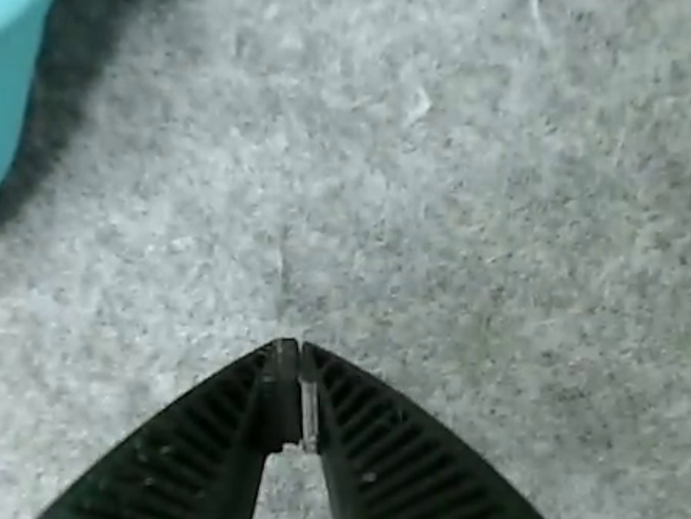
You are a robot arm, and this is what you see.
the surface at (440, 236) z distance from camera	13.0 cm.
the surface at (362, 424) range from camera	10.5 cm.
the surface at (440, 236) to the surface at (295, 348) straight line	3.3 cm.
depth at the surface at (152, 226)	12.8 cm.
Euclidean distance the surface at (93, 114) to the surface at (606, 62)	9.1 cm.
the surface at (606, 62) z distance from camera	12.5 cm.
